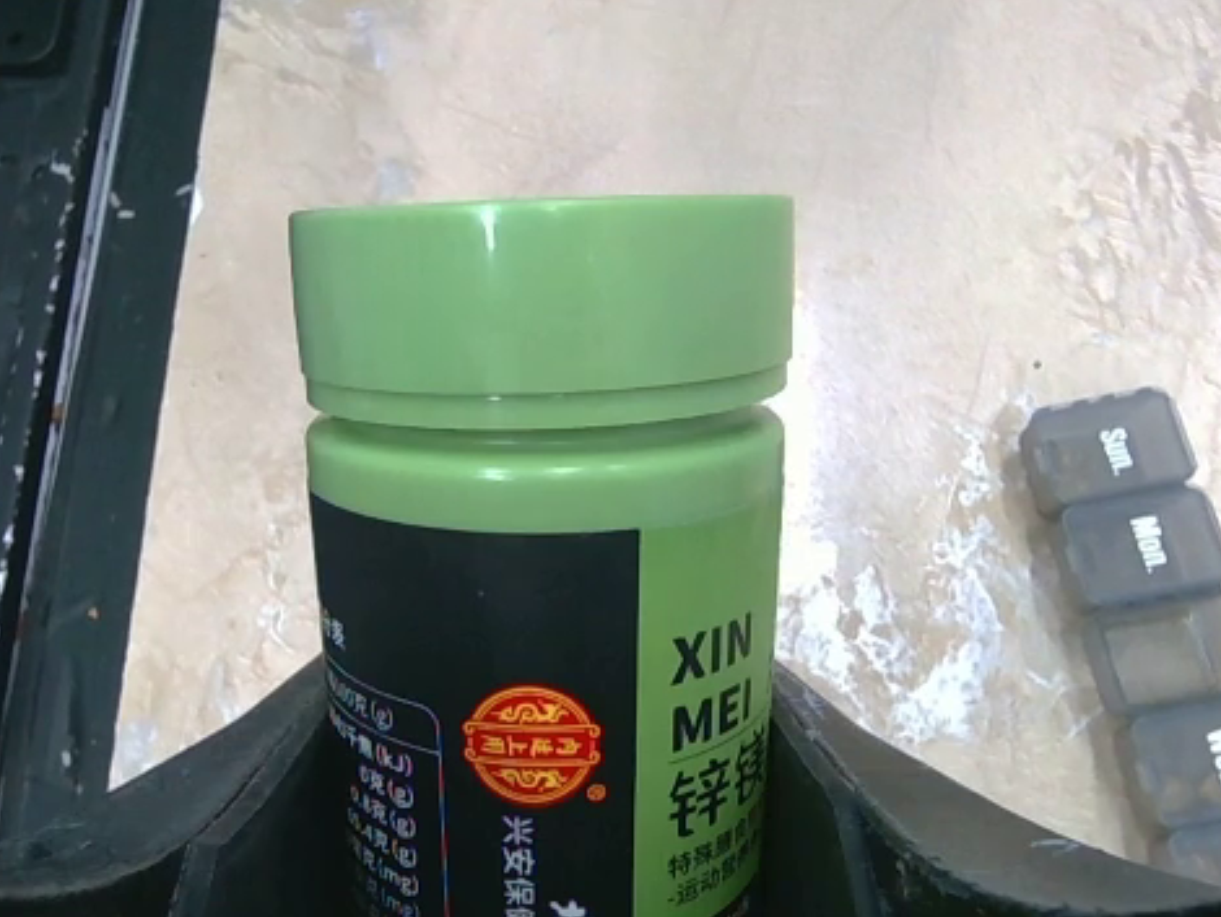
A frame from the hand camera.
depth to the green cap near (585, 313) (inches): 3.2
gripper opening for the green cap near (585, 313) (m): 0.018
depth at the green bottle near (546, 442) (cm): 8.6
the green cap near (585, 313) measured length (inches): 1.8
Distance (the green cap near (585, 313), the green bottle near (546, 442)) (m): 0.011
